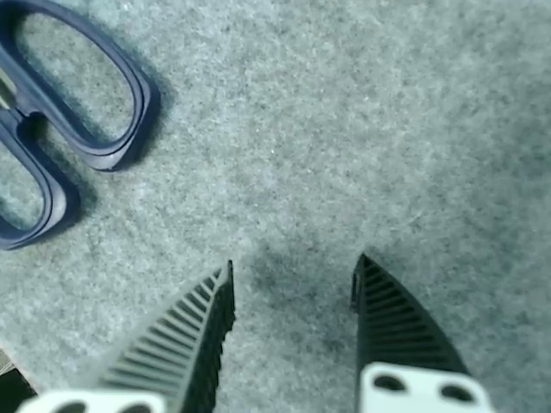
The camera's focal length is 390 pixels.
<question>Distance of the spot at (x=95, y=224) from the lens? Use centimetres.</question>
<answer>13.1 cm</answer>
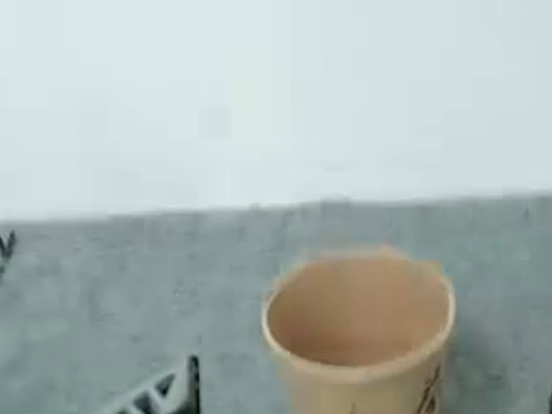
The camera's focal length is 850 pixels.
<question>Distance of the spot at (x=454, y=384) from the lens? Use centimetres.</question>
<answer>38.4 cm</answer>
